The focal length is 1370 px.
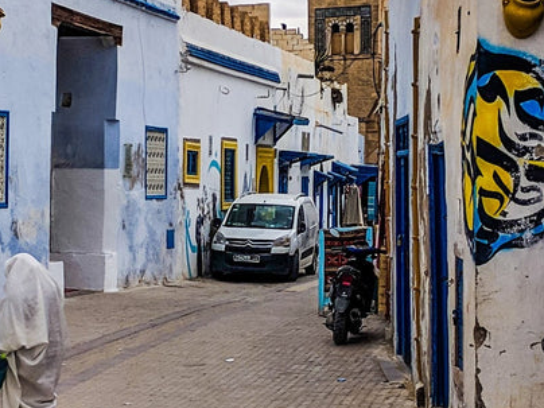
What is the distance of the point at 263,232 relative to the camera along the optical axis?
25.0 meters

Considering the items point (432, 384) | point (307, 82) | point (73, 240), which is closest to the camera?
point (432, 384)

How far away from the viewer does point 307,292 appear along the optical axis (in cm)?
2293

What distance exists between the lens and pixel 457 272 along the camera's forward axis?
864 centimetres

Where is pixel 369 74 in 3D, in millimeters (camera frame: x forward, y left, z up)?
(61402, -4357, 5780)

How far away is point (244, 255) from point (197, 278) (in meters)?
1.38

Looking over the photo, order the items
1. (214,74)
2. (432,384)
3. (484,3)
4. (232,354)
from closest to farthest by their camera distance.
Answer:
(484,3), (432,384), (232,354), (214,74)

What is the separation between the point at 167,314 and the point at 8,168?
3.17 m

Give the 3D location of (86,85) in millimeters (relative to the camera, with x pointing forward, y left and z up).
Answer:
(21719, 2950, 1885)

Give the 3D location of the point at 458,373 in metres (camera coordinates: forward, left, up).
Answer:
(8.44, -1.12, -1.02)

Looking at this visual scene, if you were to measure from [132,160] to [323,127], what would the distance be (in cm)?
1863

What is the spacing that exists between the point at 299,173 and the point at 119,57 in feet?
52.3

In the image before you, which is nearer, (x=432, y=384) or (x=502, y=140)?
(x=502, y=140)

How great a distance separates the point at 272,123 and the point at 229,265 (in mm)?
7753

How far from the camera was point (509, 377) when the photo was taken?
25.4 ft

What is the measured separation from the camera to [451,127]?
8.74 m

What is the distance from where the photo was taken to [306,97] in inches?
1455

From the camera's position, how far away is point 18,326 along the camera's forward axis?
8671mm

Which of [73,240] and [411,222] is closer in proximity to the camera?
[411,222]

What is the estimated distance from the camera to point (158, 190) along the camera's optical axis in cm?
2389

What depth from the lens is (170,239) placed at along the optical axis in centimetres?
2446

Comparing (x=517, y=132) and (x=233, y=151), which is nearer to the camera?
(x=517, y=132)

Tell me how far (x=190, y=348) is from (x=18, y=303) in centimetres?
665
